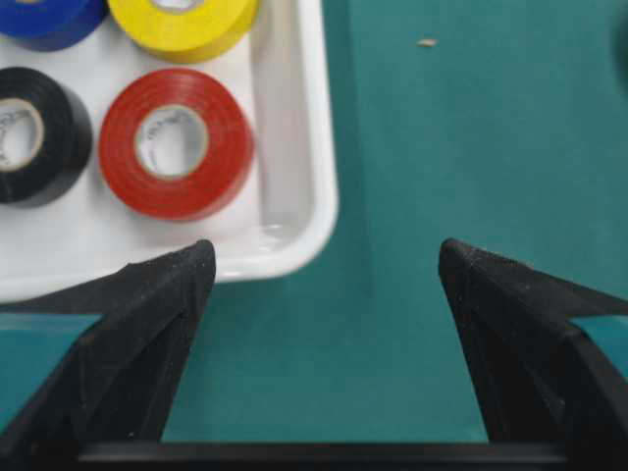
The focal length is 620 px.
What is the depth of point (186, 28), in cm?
30.5
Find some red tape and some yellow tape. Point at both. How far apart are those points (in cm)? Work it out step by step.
Red tape: at (190, 196), depth ≈ 29.6 cm
Yellow tape: at (197, 33), depth ≈ 30.4 cm
Difference in the image plane ≈ 8.0 cm
Depth difference = 30.4 − 29.6 = 0.8 cm
Straight-line distance = √(difference in the image plane² + depth difference²) = √(8.0² + 0.8²) = 8.0 cm
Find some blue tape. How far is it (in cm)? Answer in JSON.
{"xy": [44, 25], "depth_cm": 31.5}
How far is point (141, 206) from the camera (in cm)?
29.9
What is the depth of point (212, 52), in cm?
31.5
